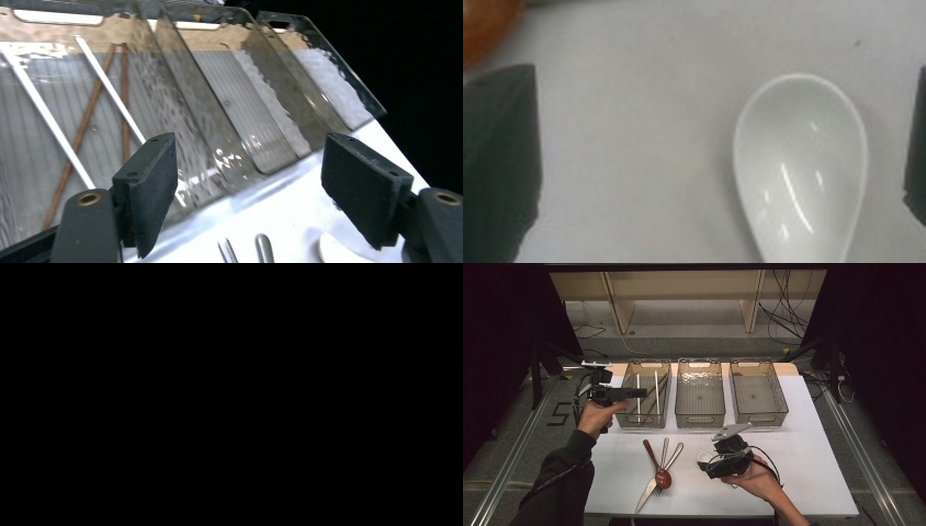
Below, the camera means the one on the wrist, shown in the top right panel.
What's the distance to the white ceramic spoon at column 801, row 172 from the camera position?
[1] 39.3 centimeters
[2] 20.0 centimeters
[2]
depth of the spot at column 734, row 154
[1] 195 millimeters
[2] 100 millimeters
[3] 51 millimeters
[1]
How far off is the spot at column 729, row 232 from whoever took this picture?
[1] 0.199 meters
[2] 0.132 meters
[1]
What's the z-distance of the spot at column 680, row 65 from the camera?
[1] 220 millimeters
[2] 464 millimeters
[1]
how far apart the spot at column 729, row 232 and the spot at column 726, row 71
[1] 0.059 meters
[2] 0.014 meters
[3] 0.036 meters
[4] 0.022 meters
[1]
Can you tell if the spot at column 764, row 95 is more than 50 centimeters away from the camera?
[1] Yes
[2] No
[2]
